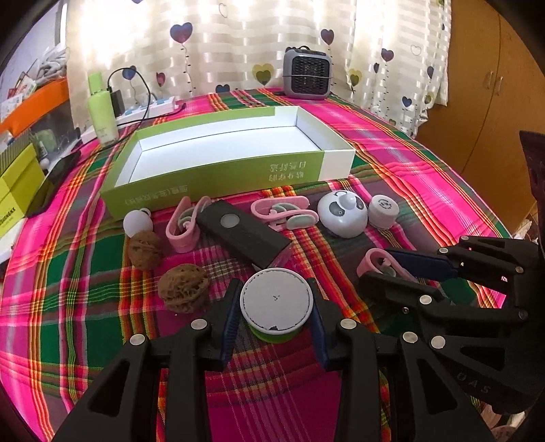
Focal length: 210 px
With two side-by-side cameras at this spot, which would have the bigger pixel offset between views: the pink clip or the white power strip? the pink clip
Suppose a gust pushed the white bottle cap near 383,209 rightward in the camera's view. Would that bring it nearer to the white power strip side to side? no
Is the white ball the wrong answer to 'which is more to the left in this image, the white ball or the white bottle cap near 383,209?' no
If this image were a map with north pointing up, which of the white power strip or the white bottle cap near 383,209 would lie further north? the white power strip
If a cord tied at the lens exactly reached the white power strip, would it be too short for the pink clip? no
